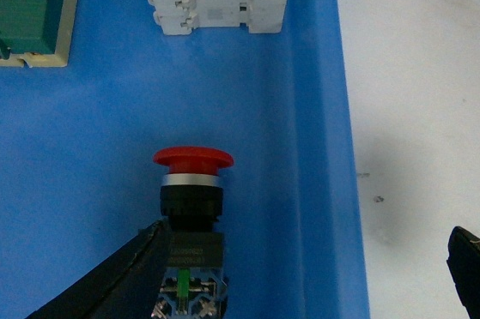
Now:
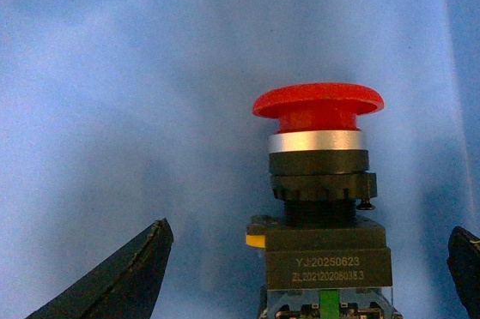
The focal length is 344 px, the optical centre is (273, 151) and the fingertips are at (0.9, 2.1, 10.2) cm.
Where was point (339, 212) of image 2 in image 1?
[199, 222]
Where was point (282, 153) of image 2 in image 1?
[169, 185]
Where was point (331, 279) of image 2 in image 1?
[185, 262]
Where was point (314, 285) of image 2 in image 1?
[174, 265]
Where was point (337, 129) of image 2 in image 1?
[202, 173]
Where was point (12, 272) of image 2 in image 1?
out of view
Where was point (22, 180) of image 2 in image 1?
out of view
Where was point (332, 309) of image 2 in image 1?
[185, 281]
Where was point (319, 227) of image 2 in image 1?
[184, 231]
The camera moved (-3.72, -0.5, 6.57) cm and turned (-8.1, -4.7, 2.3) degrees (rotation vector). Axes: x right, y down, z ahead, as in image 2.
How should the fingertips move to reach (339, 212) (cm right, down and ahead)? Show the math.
In image 1: (199, 222)
Lens distortion: small
With the camera's turn undone = (199, 222) rotated by (8.1, 4.7, -2.3) degrees = (231, 174)
Disparity in x = 231 - 339 = -108 px
Pixels from centre = 231 - 273 = -42 px
Depth = (focal length * move right - pixels from centre * move ahead) / disparity = (344 * (-3.72) - (-42) * 6.57) / (-108) = (-1279.68 - (-275.94)) / (-108) = -1003.74 / (-108) = 9.3 cm
Right of the camera = (x - centre x) * depth / focal length = (339 - 273) * 9.3 / 344 = 1.8 cm
Down from the camera = (y - centre y) * depth / focal length = (212 - 151) * 9.3 / 344 = 1.6 cm
From the fingertips = (right, down, depth) - fingertips = (1.8, 1.6, 9.3) - (0.9, 2.1, 10.2) = (0.9, -0.5, -0.9) cm
Would the fingertips close on that exact spot? yes
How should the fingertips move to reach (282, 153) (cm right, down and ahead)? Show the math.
In image 1: (169, 185)
Lens distortion: small
With the camera's turn undone = (169, 185) rotated by (8.1, 4.7, -2.3) degrees = (200, 140)
Disparity in x = 200 - 282 = -82 px
Pixels from centre = 200 - 273 = -73 px
Depth = (focal length * move right - pixels from centre * move ahead) / disparity = (344 * (-3.72) - (-73) * 6.57) / (-82) = (-1279.68 - (-479.61)) / (-82) = -800.07 / (-82) = 9.8 cm
Right of the camera = (x - centre x) * depth / focal length = (282 - 273) * 9.8 / 344 = 0.3 cm
Down from the camera = (y - centre y) * depth / focal length = (153 - 151) * 9.8 / 344 = 0.1 cm
From the fingertips = (right, down, depth) - fingertips = (0.3, 0.1, 9.8) - (0.9, 2.1, 10.2) = (-0.6, -2.0, -0.4) cm
Would the fingertips close on that exact spot? no
